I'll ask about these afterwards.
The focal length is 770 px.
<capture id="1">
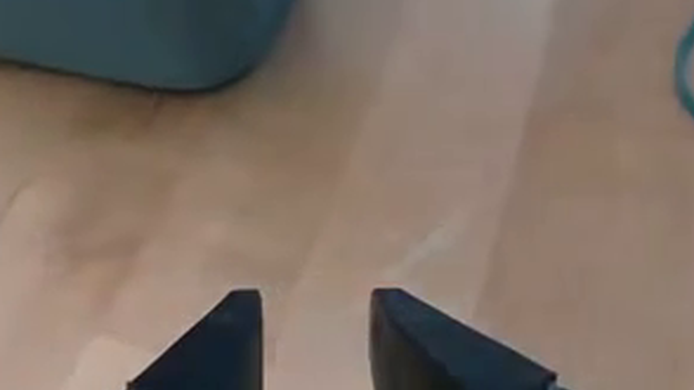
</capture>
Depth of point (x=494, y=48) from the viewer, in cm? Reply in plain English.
About 25.6 cm from the camera.
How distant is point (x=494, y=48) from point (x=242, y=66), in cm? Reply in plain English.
About 8.2 cm, straight-line.
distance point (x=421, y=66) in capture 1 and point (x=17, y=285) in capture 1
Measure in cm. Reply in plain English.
approx 14.2 cm
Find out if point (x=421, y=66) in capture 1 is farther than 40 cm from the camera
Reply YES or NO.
NO
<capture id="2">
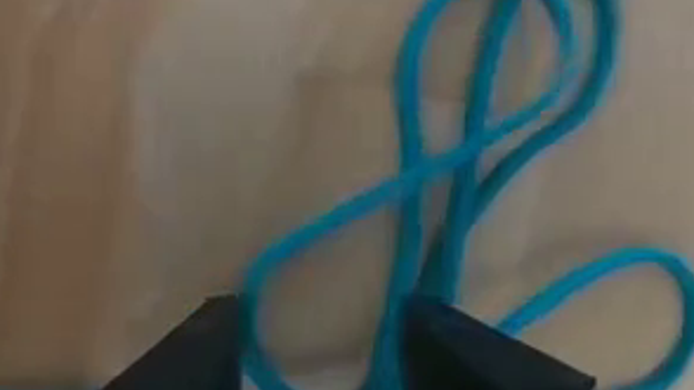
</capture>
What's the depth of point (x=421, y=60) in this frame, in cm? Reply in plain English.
Depth: 11.2 cm.
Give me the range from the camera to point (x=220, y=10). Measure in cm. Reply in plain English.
That's 9.6 cm.
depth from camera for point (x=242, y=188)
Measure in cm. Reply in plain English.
Close to 10.4 cm.
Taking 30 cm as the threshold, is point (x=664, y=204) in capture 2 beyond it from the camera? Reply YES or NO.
NO
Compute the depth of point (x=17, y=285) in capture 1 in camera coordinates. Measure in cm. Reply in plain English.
The depth is 20.9 cm.
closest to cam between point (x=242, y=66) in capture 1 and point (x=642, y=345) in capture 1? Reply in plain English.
Point (x=642, y=345) in capture 1 is nearer.
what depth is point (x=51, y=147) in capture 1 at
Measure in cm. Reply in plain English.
Maybe 23.9 cm.
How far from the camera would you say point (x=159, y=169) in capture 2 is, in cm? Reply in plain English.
That's 9.8 cm.
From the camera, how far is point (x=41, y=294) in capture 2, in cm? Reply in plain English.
Maybe 9.5 cm.
